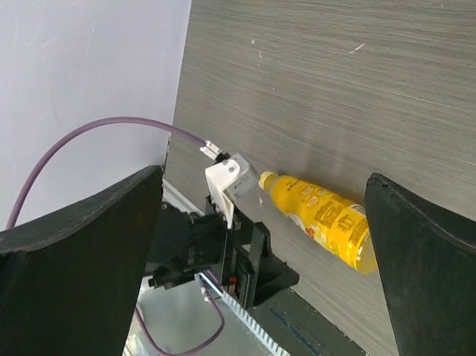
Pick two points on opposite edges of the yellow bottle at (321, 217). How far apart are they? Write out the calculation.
True size ≈ 6.1 cm
Opposite edges: (309, 235), (337, 195)
Apparent size = √((337 − 309)² + (235 − 195)²) = 49 px
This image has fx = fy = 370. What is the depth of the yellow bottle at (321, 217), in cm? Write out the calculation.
Depth = focal length × true size ÷ apparent size = 370 × 6.1 ÷ 49 = 46.1 cm
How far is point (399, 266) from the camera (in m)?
0.108
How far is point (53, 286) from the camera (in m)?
0.075
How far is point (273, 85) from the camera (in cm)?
58.8
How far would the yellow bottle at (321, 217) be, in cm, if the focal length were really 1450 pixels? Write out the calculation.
Depth = focal length × true size ÷ apparent size = 1450 × 6.1 ÷ 49 = 180.5 cm
